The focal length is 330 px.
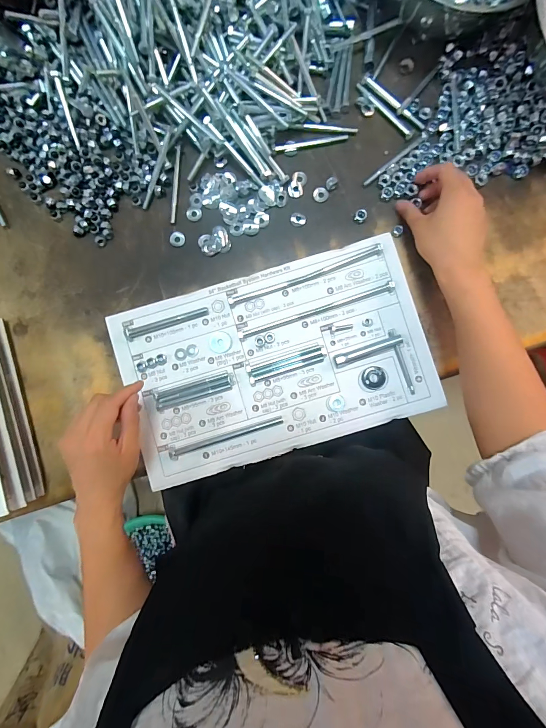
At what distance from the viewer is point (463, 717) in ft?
0.478

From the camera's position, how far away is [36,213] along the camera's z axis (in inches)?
17.99

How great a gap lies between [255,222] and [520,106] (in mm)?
376

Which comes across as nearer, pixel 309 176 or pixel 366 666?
pixel 366 666

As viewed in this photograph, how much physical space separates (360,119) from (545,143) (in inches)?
9.48

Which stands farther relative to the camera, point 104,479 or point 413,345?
point 413,345

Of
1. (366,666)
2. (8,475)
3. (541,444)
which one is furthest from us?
(8,475)

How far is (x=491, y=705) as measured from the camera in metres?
0.147

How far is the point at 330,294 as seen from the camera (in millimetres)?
441

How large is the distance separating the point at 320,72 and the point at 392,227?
0.763ft

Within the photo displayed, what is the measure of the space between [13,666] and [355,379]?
67.88 inches

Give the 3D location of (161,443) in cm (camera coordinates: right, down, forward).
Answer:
(-14.6, 10.5, 43.5)

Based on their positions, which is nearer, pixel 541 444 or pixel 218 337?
pixel 541 444

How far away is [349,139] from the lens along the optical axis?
452 millimetres

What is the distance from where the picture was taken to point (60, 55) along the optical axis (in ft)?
1.382

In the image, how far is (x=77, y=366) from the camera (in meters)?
0.450

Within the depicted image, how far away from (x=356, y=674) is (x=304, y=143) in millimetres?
539

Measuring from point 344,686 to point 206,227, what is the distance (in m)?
0.464

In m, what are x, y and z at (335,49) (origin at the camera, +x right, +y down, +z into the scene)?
(0.085, -0.423, 0.445)

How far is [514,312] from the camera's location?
1.428 feet

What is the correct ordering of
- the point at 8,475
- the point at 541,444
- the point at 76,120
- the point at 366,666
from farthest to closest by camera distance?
1. the point at 76,120
2. the point at 8,475
3. the point at 541,444
4. the point at 366,666

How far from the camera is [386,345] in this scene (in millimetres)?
431

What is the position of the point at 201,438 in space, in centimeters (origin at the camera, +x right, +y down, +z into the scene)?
(-9.4, 9.8, 43.8)
